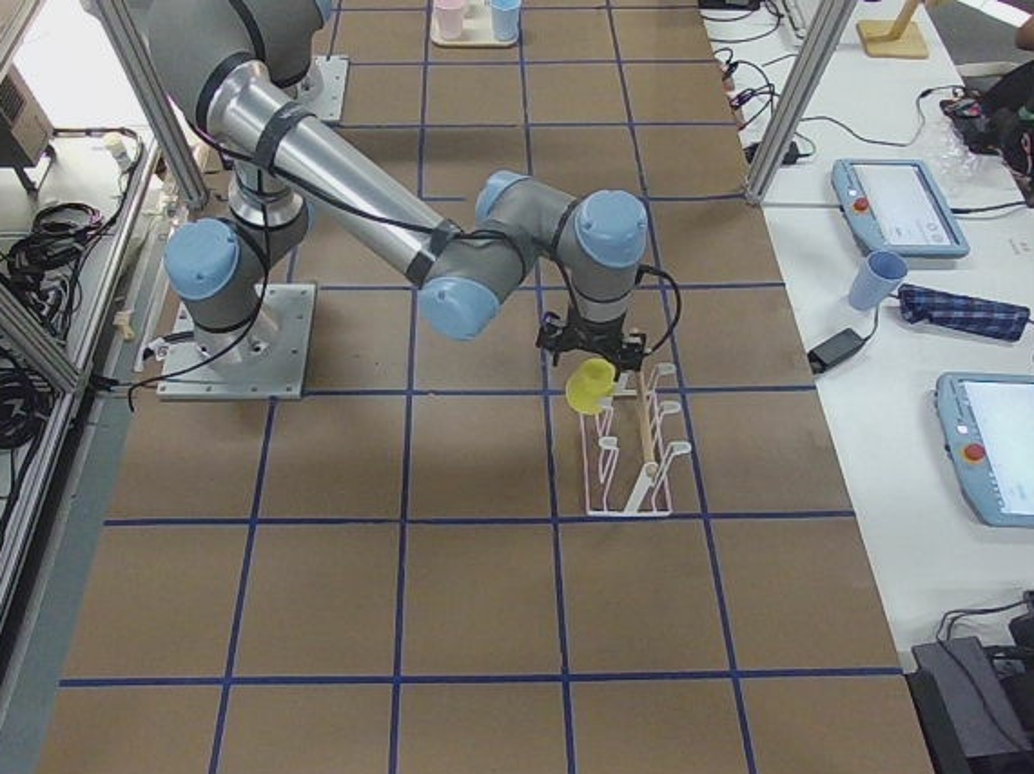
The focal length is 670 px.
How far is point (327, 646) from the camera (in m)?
0.971
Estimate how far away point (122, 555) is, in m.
1.036
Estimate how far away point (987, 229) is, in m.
1.474
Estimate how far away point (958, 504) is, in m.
1.146
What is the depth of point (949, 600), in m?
1.070
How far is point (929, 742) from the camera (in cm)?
89.6
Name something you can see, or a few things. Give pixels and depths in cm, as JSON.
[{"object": "black power adapter", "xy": [842, 343], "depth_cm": 129.6}, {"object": "aluminium frame post", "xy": [824, 49], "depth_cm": 111.3}, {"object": "blue cup on desk", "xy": [878, 274], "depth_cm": 129.4}, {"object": "wooden stand on desk", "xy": [898, 38], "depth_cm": 179.6}]
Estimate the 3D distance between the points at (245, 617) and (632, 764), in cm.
58.1
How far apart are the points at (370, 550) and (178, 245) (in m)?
0.556
